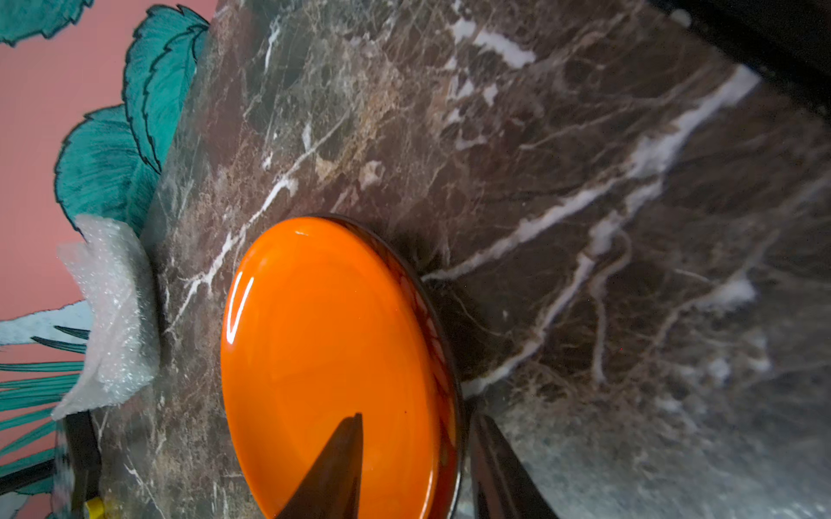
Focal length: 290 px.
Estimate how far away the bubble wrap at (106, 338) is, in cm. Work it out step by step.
True size ≈ 20.0 cm
Edge pixels: (104, 405), (111, 219)
Size in pixels = √((111 - 104)² + (405 - 219)²) = 186 px
Distance from the camera = focal length · true size / size in pixels = 290 · 20.0 / 186 = 31.2 cm
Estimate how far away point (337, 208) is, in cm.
15.9
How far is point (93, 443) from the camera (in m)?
0.477
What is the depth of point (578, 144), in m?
0.096
